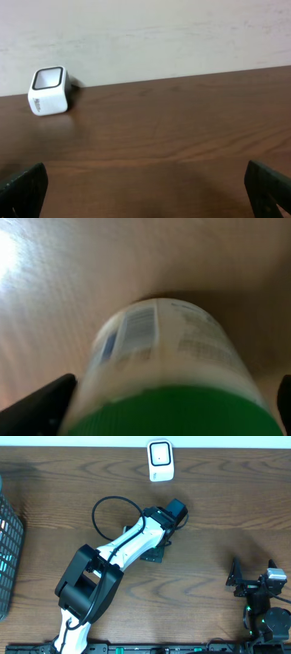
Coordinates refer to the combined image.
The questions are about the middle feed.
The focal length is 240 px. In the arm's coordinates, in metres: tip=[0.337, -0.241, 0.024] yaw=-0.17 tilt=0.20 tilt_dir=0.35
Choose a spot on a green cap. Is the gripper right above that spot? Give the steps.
Green cap: at (174, 418)
Going straight down, the gripper lands at: (163, 346)
Error right in the image: about -0.004 m
Error up in the image: about 0.020 m (measured in the arm's xy plane; from this camera angle, the point appears below the landing spot)
Image right, in the arm's axes = (cos(yaw), sin(yaw)) = (cos(-0.17), sin(-0.17)) = (0.986, -0.169)
Image up, in the arm's axes = (-sin(yaw), cos(yaw)) = (0.169, 0.986)
Move = error right * image right + error up * image up = -0.004 * (0.986, -0.169) + 0.020 * (0.169, 0.986) = (-0.001, 0.020) m
New position = tip + move = (0.337, -0.241) + (-0.001, 0.020) = (0.336, -0.221) m
Length of the move = sqrt((-0.001)^2 + 0.020^2) = 0.02002 m
Lined up (within 0.02 m)? 0.02002 >= 0.02, so no
